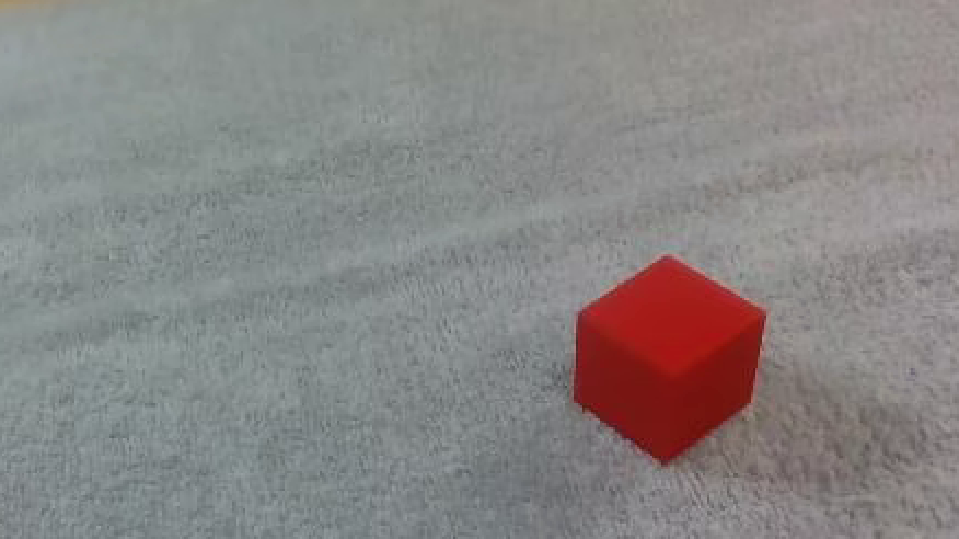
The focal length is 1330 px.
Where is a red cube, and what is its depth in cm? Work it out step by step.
Position in the image: (671, 340)
Edge pixels: (614, 428), (716, 283)
Size in the image = sqrt((716 - 614)^2 + (428 - 283)^2) = 177 px
Actual size: about 5.4 cm
Distance = focal length * actual size / size in the image = 1330 * 5.4 / 177 = 40.6 cm
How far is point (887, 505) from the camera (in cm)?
39.3
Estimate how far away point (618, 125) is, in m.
0.517
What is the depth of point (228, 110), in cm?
56.3
